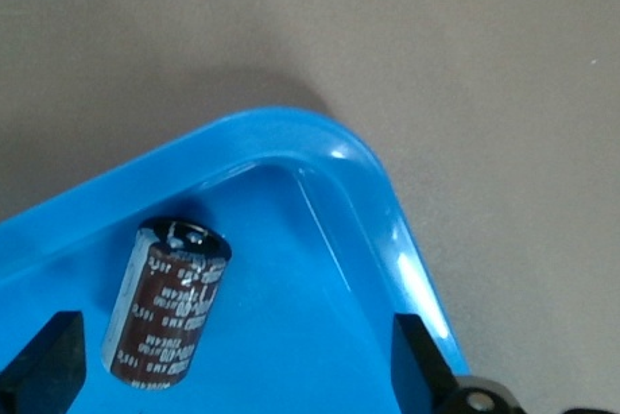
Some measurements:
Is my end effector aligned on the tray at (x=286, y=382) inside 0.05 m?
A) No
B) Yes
B
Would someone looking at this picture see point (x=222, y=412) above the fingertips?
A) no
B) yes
A
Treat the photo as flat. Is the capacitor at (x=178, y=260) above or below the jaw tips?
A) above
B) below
A
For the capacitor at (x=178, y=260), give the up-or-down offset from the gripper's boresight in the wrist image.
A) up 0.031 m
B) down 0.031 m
A
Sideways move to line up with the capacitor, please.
left 0.016 m
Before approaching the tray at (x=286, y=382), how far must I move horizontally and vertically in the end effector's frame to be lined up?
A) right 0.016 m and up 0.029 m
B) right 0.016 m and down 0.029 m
B
